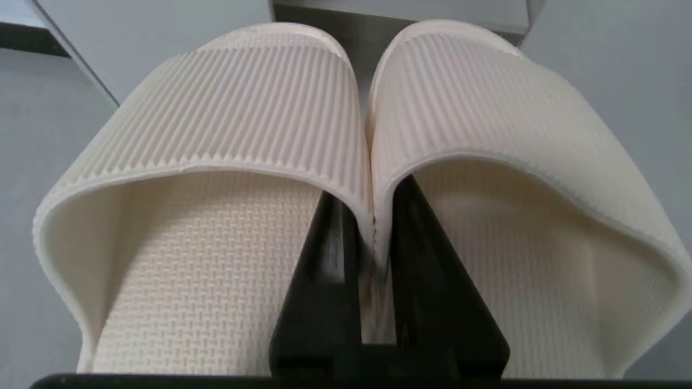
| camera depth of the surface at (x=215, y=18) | 33.5 centimeters |
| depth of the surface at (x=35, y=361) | 54.9 centimeters |
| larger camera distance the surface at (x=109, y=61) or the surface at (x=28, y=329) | The surface at (x=28, y=329) |
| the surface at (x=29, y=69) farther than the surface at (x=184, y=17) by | 48.3 centimeters |
